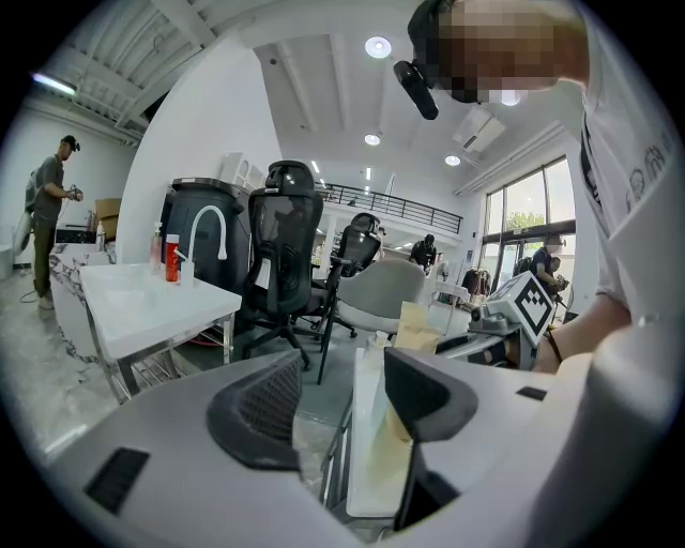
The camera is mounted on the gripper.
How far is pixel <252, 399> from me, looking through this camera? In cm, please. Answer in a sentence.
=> The range from the camera to pixel <252, 399> is 5 cm.
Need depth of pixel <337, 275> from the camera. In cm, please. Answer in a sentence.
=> The camera sees pixel <337, 275> at a depth of 104 cm.
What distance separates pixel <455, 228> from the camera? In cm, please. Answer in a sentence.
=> The distance between the lens and pixel <455, 228> is 529 cm.
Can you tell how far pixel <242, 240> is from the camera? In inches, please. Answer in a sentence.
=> Pixel <242, 240> sits 37 in from the camera.
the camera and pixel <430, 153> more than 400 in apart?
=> no
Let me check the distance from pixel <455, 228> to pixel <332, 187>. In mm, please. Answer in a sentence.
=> Between pixel <455, 228> and pixel <332, 187>, the distance is 4991 mm.
